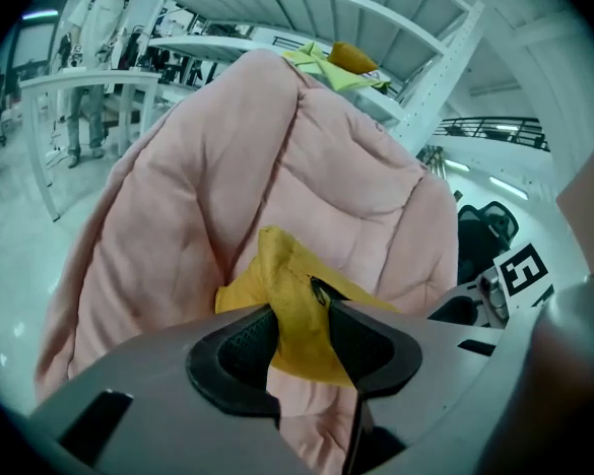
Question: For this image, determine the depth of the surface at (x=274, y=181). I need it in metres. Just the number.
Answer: 0.25

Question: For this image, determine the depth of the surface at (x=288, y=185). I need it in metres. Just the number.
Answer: 0.25

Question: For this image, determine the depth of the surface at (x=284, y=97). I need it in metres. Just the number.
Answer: 0.19

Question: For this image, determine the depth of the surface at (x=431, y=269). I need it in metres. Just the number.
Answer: 0.28

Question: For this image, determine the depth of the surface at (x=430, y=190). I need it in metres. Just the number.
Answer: 0.32

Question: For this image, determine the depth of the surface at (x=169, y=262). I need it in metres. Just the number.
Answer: 0.12

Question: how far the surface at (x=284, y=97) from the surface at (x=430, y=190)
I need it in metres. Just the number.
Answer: 0.41

